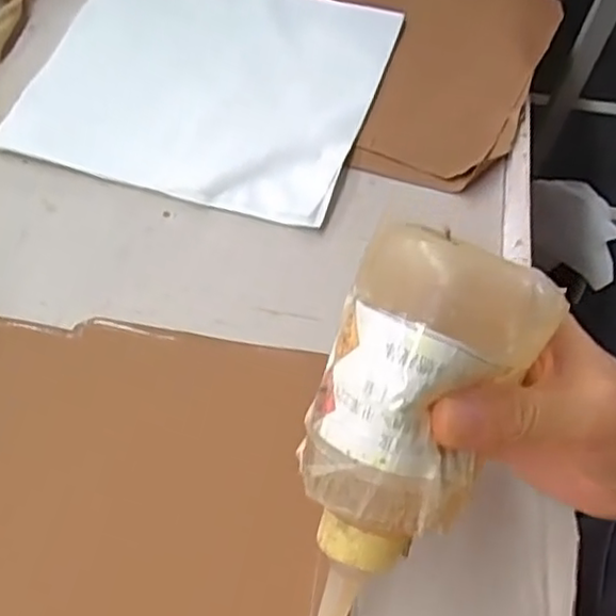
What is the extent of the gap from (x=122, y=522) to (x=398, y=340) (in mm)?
171

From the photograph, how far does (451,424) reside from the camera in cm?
21.9

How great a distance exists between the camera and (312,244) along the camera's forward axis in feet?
1.274

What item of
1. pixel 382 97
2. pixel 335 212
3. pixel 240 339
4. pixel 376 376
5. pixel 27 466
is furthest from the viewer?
pixel 382 97

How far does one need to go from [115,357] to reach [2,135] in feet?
0.556

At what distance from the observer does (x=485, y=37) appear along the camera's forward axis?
49.0 centimetres

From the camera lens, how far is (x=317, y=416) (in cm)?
23.0

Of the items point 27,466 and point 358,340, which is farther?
point 27,466

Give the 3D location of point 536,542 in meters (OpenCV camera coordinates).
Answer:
(0.093, 0.097, 0.287)

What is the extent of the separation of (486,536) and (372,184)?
0.688ft

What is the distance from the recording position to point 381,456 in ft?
0.690

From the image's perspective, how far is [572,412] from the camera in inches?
8.96

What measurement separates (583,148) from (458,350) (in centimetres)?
149.8

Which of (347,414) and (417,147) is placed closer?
(347,414)

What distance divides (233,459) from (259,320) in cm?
7.5

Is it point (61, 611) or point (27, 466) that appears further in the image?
point (27, 466)

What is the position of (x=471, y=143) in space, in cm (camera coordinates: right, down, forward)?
(9.5, -9.5, 42.9)

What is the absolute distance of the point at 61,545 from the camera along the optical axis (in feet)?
0.980

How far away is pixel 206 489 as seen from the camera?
313mm

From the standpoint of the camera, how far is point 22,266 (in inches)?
14.69

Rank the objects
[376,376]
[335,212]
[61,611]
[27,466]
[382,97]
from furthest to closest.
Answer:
[382,97]
[335,212]
[27,466]
[61,611]
[376,376]

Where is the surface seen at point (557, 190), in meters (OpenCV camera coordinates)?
(0.359, -0.166, 1.058)

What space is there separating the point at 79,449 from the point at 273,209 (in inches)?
6.42
